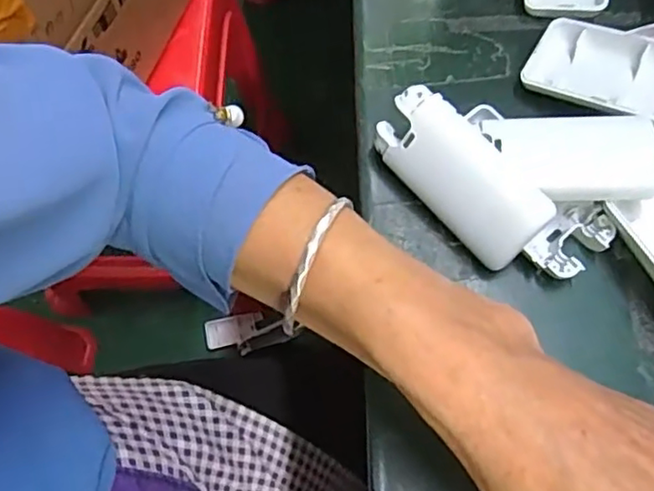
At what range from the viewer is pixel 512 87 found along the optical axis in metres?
0.341

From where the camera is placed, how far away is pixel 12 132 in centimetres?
21.3

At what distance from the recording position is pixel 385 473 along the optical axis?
282 mm

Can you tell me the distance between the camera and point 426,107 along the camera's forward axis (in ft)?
0.979

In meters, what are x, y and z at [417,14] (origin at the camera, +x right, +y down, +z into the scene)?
(0.052, -0.132, 0.359)

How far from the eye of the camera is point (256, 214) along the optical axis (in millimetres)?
242

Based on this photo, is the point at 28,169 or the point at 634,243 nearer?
the point at 28,169

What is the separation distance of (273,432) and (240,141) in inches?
10.94

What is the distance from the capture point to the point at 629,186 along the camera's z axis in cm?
28.4

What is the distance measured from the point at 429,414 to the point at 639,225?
0.503 ft

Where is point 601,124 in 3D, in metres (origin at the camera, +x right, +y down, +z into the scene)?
(0.131, -0.058, 0.297)

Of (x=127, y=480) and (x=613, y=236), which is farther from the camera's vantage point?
(x=127, y=480)

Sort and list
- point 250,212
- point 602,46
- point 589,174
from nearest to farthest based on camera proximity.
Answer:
1. point 250,212
2. point 589,174
3. point 602,46

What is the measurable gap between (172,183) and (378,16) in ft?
0.585

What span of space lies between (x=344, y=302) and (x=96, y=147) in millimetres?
108

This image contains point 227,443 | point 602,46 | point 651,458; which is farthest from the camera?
point 227,443

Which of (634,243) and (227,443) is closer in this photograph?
(634,243)

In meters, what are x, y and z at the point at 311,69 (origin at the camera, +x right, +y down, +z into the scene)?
(-0.032, -0.361, 1.296)

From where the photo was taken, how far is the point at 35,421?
319mm

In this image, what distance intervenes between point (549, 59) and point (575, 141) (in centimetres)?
6.3

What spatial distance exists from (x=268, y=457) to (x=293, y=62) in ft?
3.210

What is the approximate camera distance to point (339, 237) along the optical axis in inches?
9.16

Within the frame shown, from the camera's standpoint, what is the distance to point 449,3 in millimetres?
360
